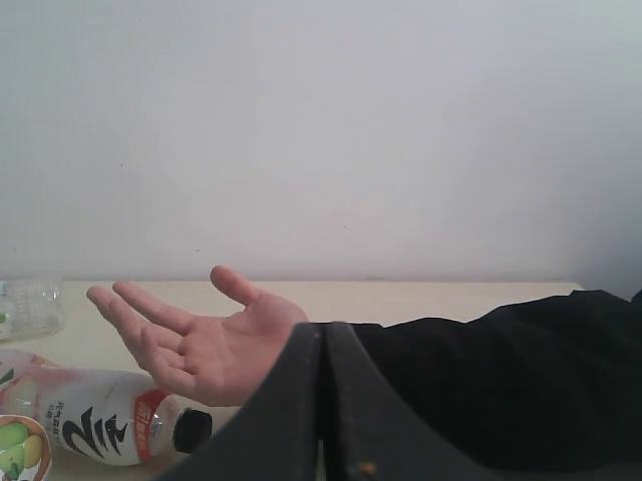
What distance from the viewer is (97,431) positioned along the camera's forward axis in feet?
1.187

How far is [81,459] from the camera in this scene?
39.2cm

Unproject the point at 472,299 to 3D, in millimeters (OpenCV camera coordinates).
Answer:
(202, 104, 653)

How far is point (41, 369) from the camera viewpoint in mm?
420

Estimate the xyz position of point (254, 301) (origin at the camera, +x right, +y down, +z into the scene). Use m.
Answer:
(-0.047, 0.058, 0.352)

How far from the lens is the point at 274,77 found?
57.9cm

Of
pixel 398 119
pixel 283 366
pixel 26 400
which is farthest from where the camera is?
pixel 398 119

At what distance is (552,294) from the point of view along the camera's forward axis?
67.6 centimetres

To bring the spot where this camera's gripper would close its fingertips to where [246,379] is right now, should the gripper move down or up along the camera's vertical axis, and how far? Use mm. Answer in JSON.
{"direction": "down", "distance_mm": 67}

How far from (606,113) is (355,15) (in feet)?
1.090

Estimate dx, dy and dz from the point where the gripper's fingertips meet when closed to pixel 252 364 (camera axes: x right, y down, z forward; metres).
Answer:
(-0.045, 0.060, 0.201)

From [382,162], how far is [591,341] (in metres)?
0.384

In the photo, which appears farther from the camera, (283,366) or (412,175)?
(412,175)

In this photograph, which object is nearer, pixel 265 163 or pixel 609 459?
pixel 609 459

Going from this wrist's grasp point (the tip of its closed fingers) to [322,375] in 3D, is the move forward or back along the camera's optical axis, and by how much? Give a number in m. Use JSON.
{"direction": "back", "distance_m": 0.022}

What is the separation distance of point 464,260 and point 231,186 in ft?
1.114

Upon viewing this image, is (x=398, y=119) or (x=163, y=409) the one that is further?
(x=398, y=119)

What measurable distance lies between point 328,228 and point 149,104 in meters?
0.272

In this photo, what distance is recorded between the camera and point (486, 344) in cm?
29.4

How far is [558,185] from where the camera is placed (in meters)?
0.654

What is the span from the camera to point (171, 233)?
2.182ft

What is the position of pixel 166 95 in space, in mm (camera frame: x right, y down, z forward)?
(-181, -147, 585)

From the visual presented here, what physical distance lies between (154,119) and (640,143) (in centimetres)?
60.6

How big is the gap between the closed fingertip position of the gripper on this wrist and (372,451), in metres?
0.054

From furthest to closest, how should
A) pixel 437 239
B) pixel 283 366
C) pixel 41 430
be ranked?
pixel 437 239 > pixel 41 430 > pixel 283 366

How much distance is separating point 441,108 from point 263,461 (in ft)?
1.920

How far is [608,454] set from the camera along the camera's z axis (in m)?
0.257
